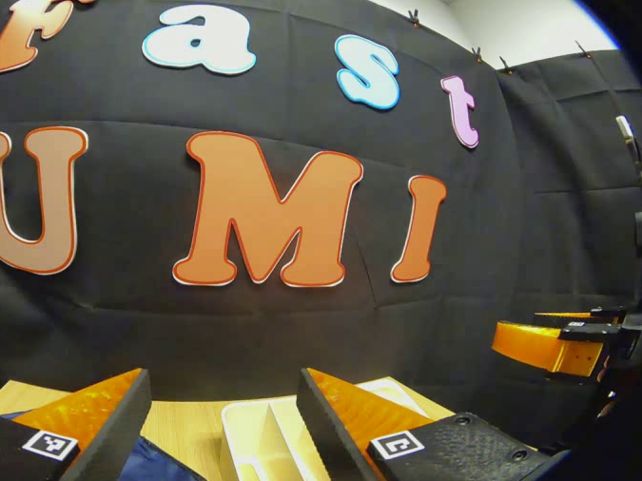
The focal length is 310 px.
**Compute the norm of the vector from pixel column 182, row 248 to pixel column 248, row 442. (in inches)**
approximately 17.8 inches

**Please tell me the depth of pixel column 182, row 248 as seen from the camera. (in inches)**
approximately 19.7 inches

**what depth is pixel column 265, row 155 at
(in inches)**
approximately 20.8 inches

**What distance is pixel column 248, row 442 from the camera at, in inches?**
approximately 17.9 inches

